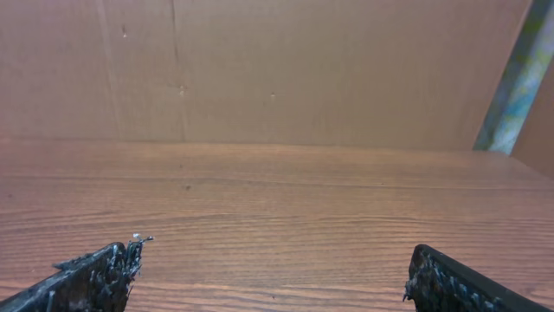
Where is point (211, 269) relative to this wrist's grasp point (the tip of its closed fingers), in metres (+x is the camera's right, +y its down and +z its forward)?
(-0.071, 0.094, 0.220)

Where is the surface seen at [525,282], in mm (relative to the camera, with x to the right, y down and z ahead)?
(280, 142, 312)

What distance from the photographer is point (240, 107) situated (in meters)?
0.603

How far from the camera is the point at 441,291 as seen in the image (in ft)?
0.260

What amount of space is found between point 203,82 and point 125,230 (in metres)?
0.333

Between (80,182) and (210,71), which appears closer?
(80,182)

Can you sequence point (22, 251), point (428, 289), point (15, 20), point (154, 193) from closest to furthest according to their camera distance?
point (428, 289) < point (22, 251) < point (154, 193) < point (15, 20)

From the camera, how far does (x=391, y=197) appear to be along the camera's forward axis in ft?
1.498

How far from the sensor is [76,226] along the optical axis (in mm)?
369

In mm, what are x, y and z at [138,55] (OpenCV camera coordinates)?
(-273, -199, 558)

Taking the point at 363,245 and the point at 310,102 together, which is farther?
the point at 310,102

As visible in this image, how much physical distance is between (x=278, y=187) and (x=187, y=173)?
0.545 ft

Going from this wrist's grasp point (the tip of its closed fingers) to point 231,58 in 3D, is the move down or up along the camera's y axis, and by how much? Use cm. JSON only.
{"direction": "up", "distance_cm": 22.7}

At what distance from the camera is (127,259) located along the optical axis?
0.090 m

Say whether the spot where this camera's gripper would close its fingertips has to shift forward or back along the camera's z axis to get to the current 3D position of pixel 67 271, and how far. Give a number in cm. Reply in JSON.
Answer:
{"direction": "back", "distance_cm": 2.6}

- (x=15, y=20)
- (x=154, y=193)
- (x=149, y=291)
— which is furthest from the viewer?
(x=15, y=20)

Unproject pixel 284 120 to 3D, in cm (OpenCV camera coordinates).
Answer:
(2.1, -7.4, 61.7)

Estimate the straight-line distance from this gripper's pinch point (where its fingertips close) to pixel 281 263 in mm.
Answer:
248

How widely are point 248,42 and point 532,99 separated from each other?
0.601 m

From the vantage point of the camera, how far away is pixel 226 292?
0.947 feet

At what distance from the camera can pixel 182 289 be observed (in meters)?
0.290

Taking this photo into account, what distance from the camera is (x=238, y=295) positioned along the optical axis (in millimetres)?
286

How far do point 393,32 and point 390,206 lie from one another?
34.1 cm

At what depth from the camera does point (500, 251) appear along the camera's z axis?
35.3 centimetres

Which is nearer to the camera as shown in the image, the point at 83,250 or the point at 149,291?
the point at 149,291

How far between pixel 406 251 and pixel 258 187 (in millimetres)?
237

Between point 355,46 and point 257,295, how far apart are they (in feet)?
1.579
